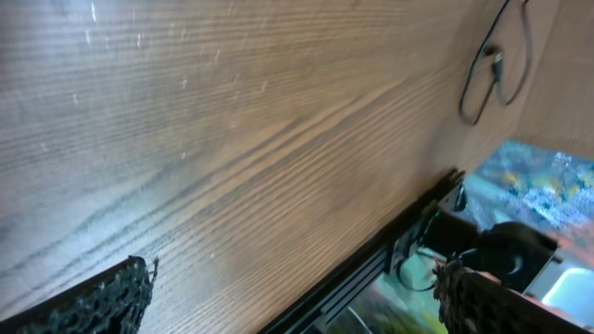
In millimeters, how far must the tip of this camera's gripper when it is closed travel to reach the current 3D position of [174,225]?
121

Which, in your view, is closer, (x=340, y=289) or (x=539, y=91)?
(x=340, y=289)

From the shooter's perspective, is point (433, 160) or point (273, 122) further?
point (433, 160)

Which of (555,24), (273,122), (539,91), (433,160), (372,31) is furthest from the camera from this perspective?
(539,91)

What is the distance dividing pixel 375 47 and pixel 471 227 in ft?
0.915

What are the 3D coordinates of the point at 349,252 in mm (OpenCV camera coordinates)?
(64, 105, 373)

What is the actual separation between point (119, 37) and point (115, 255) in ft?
0.381

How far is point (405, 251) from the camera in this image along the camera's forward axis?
1.358ft

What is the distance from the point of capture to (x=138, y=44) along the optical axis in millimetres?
141

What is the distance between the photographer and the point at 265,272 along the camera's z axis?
270 millimetres

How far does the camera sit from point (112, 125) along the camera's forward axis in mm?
145

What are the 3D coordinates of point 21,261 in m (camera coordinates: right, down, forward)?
(-0.129, 0.044, 0.139)

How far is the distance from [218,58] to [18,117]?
0.308 feet

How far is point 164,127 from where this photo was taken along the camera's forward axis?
6.41 inches

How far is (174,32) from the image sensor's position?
0.490 feet

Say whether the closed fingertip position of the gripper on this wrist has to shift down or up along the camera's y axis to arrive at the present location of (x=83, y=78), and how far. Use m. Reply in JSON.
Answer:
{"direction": "up", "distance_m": 0.073}

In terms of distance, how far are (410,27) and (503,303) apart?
0.284 metres

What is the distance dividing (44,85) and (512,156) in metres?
1.022

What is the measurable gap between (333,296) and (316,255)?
2.38 inches

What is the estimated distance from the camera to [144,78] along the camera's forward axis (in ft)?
0.484

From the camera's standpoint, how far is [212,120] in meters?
0.181

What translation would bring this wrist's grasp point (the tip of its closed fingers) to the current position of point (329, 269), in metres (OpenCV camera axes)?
(0.037, 0.085, 0.255)

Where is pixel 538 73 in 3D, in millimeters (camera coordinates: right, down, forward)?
(587, -229, 727)

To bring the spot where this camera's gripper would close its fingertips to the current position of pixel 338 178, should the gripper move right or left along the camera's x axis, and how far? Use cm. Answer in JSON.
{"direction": "right", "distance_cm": 4.0}

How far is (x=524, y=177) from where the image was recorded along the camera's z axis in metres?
0.850

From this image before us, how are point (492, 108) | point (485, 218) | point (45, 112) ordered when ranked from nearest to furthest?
point (45, 112)
point (492, 108)
point (485, 218)
